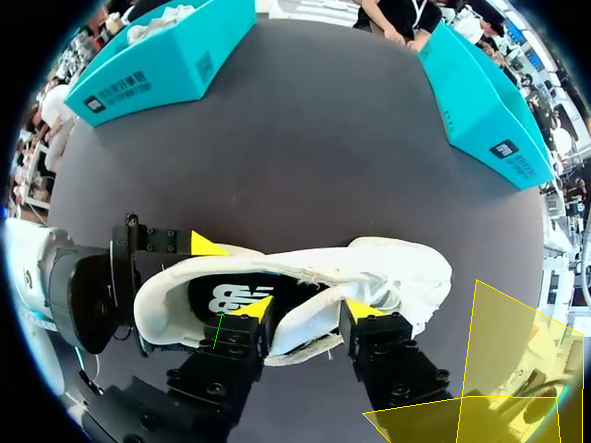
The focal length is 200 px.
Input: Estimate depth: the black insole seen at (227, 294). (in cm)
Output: 15.4 cm
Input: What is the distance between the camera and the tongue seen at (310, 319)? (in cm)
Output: 11.2 cm
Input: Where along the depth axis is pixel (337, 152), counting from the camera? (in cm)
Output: 22.3 cm
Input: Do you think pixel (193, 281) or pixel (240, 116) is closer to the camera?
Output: pixel (193, 281)
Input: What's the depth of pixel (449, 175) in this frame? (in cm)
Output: 24.3 cm
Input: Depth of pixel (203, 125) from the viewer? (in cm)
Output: 20.9 cm
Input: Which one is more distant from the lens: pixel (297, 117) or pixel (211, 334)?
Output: pixel (297, 117)
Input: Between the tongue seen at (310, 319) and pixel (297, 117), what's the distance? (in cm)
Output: 23.0 cm
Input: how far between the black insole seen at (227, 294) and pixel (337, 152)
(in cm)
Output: 19.7 cm
